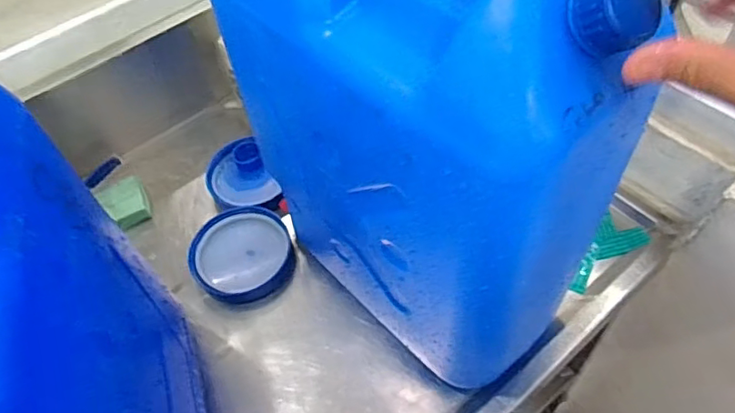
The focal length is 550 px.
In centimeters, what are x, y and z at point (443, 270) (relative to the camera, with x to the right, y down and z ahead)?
(5.4, 4.6, 39.4)

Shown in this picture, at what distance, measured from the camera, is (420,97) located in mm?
305

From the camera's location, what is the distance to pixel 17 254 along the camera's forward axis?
295 mm

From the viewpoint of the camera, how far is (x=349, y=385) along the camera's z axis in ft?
1.889

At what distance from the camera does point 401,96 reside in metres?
0.316

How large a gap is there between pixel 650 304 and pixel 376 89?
55.9 centimetres

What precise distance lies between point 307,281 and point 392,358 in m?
0.137

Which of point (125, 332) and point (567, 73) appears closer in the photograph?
point (567, 73)

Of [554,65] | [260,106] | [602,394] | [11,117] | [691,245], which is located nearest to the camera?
[554,65]

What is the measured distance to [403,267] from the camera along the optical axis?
1.432ft

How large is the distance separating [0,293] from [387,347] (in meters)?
0.394

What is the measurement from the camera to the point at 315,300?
63.5 cm

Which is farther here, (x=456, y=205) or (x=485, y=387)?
(x=485, y=387)

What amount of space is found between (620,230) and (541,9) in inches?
18.90

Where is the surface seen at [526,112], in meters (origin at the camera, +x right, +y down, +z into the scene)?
(0.078, -0.046, 0.272)

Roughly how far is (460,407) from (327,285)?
198 millimetres

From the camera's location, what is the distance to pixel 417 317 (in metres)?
0.488

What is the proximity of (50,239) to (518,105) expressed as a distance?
0.276m

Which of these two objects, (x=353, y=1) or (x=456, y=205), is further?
(x=353, y=1)

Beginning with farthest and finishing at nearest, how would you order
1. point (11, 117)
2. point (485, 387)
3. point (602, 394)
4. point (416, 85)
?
point (602, 394)
point (485, 387)
point (11, 117)
point (416, 85)

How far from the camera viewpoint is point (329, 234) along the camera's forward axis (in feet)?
1.723

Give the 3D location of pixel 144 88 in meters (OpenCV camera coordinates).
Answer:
(-0.319, -0.169, 0.792)

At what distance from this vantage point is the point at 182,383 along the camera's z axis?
18.55 inches
